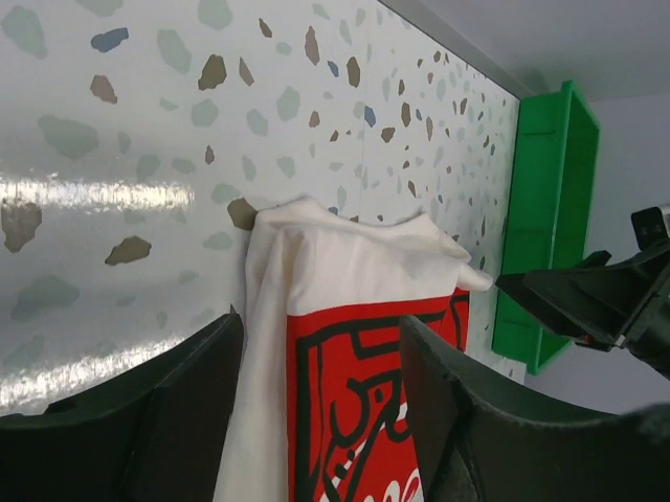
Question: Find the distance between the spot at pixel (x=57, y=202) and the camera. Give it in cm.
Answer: Looks like 15.1 centimetres.

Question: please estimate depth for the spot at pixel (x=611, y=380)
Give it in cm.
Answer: 67.8 centimetres from the camera.

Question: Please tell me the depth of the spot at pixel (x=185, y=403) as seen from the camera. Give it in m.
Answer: 0.092 metres or so.

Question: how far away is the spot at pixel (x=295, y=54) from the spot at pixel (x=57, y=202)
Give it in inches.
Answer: Approximately 5.8 inches.

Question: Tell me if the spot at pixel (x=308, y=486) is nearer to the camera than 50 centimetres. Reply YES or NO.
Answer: YES

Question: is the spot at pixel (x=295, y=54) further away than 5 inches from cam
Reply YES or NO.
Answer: YES

